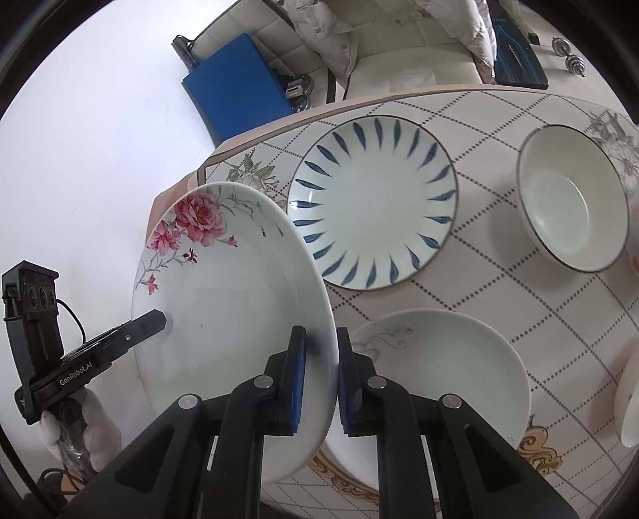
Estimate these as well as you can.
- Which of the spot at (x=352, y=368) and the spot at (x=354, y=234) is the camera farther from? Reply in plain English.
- The spot at (x=354, y=234) is further.
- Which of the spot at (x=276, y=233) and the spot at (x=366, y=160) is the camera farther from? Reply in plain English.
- The spot at (x=366, y=160) is further.
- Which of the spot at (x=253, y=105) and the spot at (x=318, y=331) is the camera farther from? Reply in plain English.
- The spot at (x=253, y=105) is further.
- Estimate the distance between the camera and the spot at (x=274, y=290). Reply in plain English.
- About 140 millimeters from the camera.
